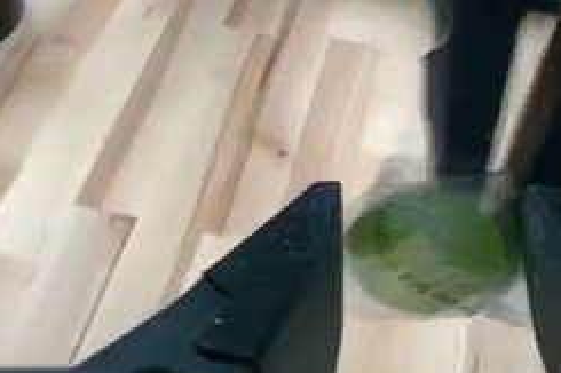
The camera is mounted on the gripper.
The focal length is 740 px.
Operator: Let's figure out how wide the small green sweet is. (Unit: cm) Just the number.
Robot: 2.1
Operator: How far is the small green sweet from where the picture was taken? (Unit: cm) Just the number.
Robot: 10.8
